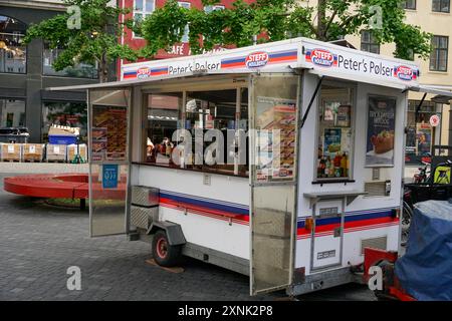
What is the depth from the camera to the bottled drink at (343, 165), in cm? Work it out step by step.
Edges: (344, 152), (343, 176)
Real size parallel to the image plane ≈ 28.2 cm
Size in pixels = √((344 - 343)² + (176 - 152)²) = 24 px
Focal length ≈ 530 px
Distance = focal length · real size / size in pixels = 530 · 28.2 / 24 = 622.8 cm
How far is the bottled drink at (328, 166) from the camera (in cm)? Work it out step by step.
Edges: (327, 157), (326, 177)
Real size parallel to the image plane ≈ 22.6 cm
Size in pixels = √((327 - 326)² + (177 - 157)²) = 20 px
Distance = focal length · real size / size in pixels = 530 · 22.6 / 20 = 598.9 cm
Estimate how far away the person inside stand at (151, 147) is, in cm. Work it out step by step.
Edges: (149, 137), (149, 161)
Real size parallel to the image plane ≈ 35.4 cm
Size in pixels = 161 - 137 = 24 px
Distance = focal length · real size / size in pixels = 530 · 35.4 / 24 = 781.8 cm
